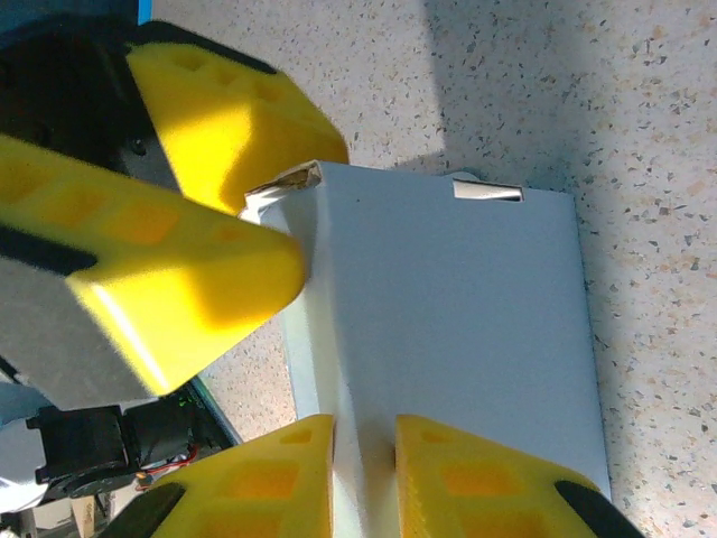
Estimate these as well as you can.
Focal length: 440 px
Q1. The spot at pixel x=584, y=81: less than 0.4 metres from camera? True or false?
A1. true

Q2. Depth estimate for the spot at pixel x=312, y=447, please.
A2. 7.4 centimetres

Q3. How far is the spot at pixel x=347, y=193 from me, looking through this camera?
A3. 9.3 centimetres

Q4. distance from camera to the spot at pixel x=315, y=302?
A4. 9.3 centimetres

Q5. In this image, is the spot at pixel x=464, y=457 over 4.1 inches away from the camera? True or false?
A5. false

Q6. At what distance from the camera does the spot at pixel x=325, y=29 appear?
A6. 28.0 centimetres

